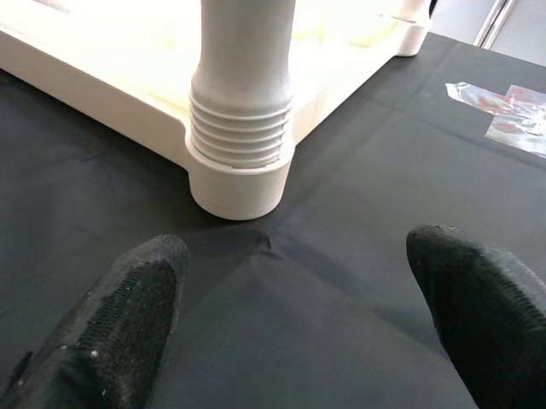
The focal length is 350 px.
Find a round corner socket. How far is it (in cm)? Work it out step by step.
Position in the image: (234, 193)
Edge pixels: (188, 175), (286, 178)
Span in the image = sqrt((286 - 188)**2 + (178 - 175)**2) = 98 px
Real span ~ 5.4 cm
Distance from the camera = focal length * real span / span in the image = 350 * 5.4 / 98 = 19.3 cm
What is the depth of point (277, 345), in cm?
15.1
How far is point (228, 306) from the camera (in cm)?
16.2
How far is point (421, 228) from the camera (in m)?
0.10
